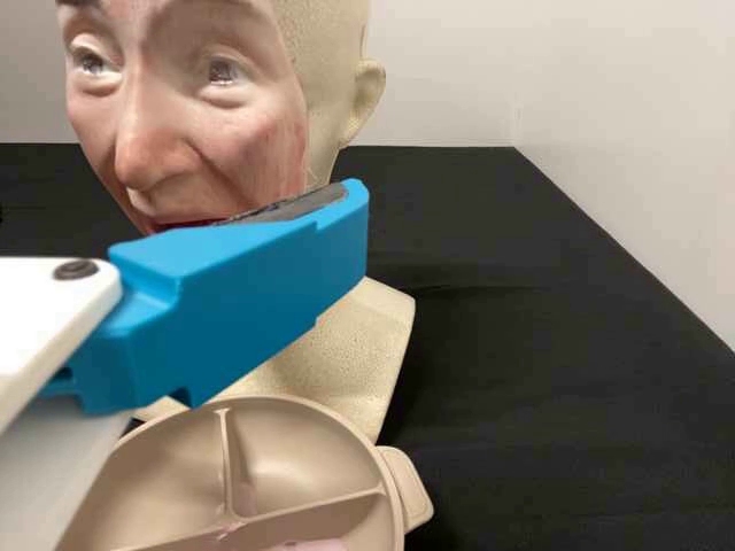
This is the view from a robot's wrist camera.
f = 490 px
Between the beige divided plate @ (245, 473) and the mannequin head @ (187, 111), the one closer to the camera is the mannequin head.
